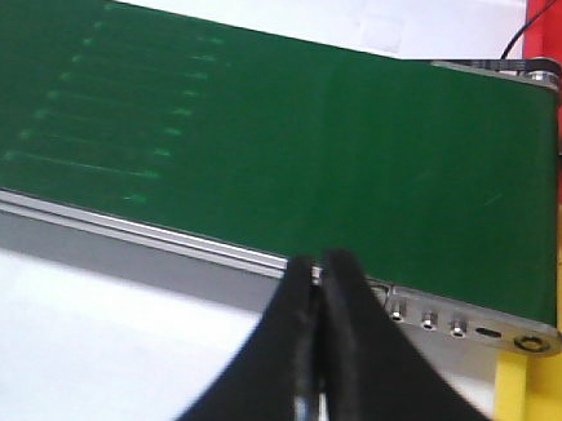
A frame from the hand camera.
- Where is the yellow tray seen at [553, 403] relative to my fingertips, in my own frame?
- Roughly 12.0 centimeters to the right, 18.0 centimeters down and 16.6 centimeters forward.
